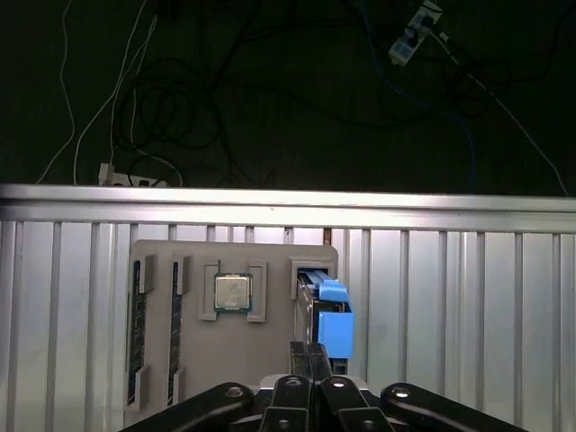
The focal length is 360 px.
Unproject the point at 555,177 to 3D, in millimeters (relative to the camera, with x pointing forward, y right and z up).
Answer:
(1215, 924, 149)

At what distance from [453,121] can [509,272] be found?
99.3cm

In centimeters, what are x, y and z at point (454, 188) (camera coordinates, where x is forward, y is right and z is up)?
(121.1, 57.0, 11.0)

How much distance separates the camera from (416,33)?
3.955ft

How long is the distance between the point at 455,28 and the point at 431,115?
0.315 meters

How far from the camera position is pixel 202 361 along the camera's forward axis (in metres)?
0.353

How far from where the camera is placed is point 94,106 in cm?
123.2

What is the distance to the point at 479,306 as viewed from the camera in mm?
366

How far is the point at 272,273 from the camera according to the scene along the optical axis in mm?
355

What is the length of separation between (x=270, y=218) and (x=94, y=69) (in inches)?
47.89

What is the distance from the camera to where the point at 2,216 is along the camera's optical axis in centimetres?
36.5

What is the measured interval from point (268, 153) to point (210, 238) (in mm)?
879

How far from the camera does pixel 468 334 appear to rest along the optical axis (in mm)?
364

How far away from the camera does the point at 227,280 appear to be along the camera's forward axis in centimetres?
34.3

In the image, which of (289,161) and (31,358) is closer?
(31,358)

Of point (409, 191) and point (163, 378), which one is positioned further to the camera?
point (409, 191)

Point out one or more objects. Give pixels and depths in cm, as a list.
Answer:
- processor chip (234, 292): 34.3 cm
- disk (329, 310): 20.8 cm
- grey parts tray (270, 256): 35.7 cm
- ribbed aluminium table (450, 316): 36.4 cm
